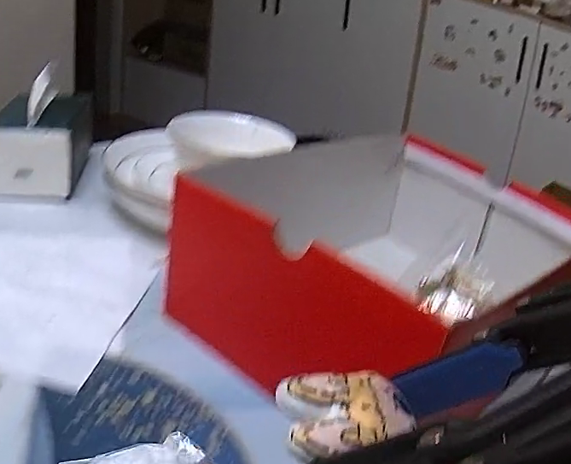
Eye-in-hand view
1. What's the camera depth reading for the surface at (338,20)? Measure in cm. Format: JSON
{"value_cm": 232.0}
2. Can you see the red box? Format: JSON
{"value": true}
